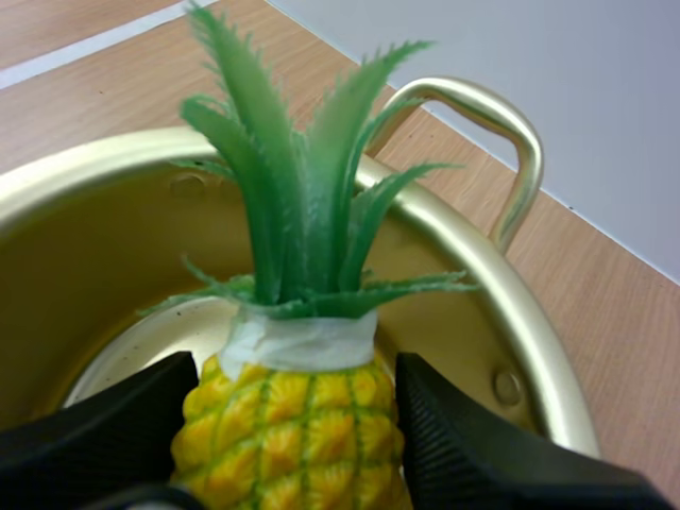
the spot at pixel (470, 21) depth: 20.3 centimeters
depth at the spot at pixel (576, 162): 21.1 centimeters
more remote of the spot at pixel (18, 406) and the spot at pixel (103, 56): the spot at pixel (103, 56)
